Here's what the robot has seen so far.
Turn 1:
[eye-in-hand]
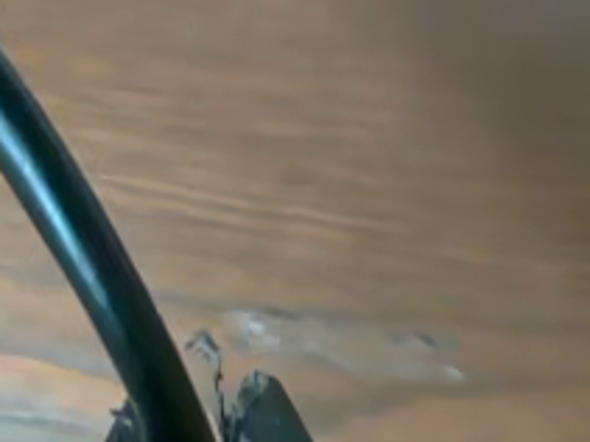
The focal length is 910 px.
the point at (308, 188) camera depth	32.7 cm
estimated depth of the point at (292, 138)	32.9 cm
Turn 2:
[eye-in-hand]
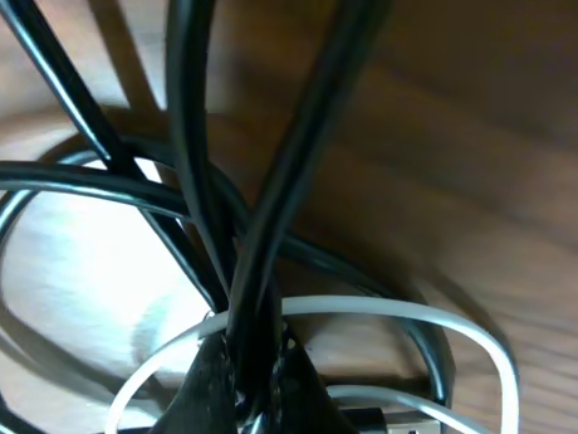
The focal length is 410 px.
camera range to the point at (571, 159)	7.2 cm
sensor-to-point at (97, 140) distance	6.6 cm
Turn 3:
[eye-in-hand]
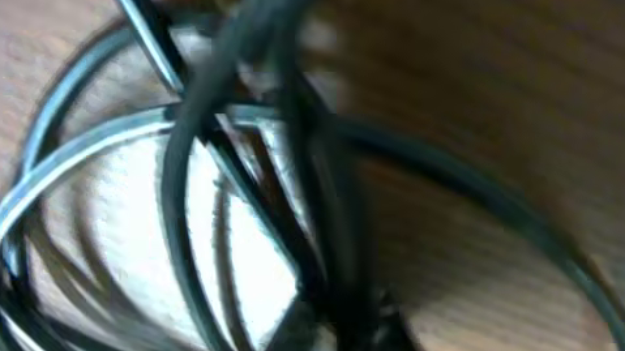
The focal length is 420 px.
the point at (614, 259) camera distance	7.9 cm
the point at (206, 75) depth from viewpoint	7.4 cm
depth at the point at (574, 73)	6.6 cm
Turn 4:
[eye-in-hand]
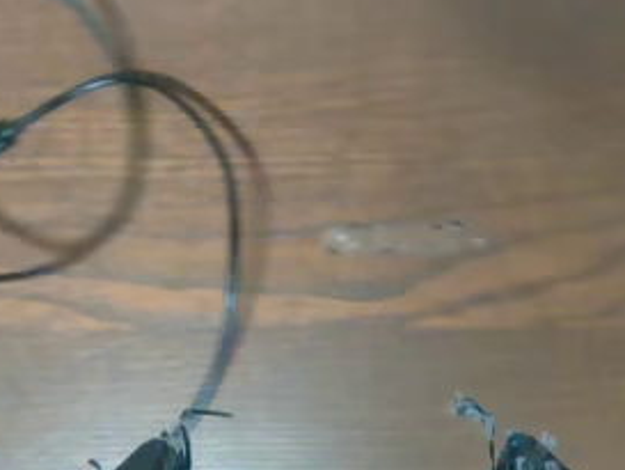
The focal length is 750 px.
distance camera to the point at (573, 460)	36.3 cm
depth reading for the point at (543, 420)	36.6 cm
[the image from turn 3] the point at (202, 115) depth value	7.7 cm
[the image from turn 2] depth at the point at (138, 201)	6.9 cm
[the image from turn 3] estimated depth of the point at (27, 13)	7.6 cm
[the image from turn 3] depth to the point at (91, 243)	9.9 cm
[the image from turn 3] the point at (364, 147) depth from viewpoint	7.7 cm
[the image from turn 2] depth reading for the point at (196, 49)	6.0 cm
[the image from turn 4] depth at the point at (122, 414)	37.6 cm
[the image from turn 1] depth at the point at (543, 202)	33.4 cm
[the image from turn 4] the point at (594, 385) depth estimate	36.7 cm
